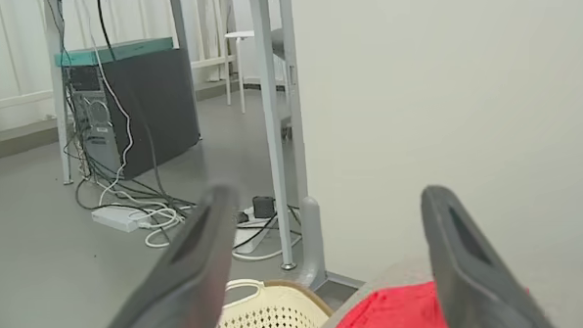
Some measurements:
Tell me the distance between the camera and the surface at (237, 60). In inches, please.
=> 128.9 in
Give me the range from the camera to the surface at (470, 171). In inches, please.
=> 29.8 in
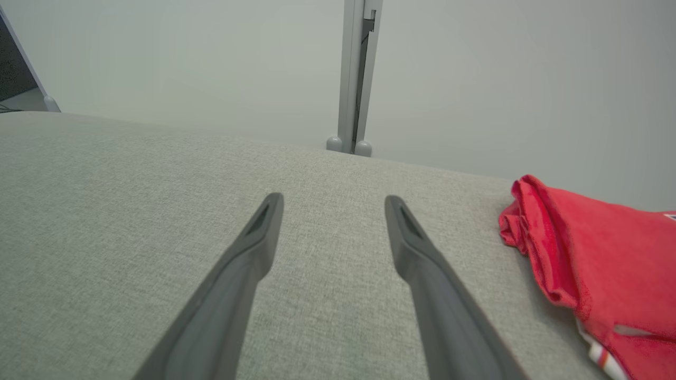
Tell me the distance between the camera and the grey upright post near (354, 79). In inches, please.
=> 21.0 in
Give me the range from the camera to the surface at (438, 319). In inches, please.
=> 2.5 in
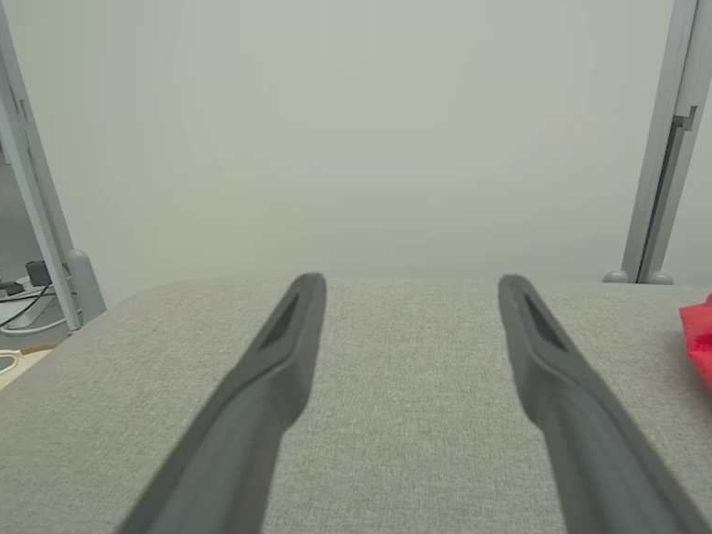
Tell me the distance between the camera and the surface at (415, 319). In inches, please.
=> 15.2 in
Give me the range from the camera to the surface at (706, 5). In inches, please.
=> 20.1 in
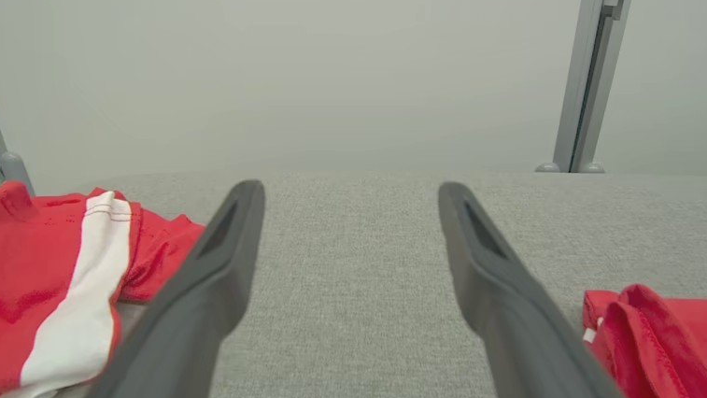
Tell me the distance between the camera and the surface at (356, 21). In inches, please.
=> 26.1 in
Give me the range from the camera to the surface at (510, 56). In inches, please.
=> 26.1 in
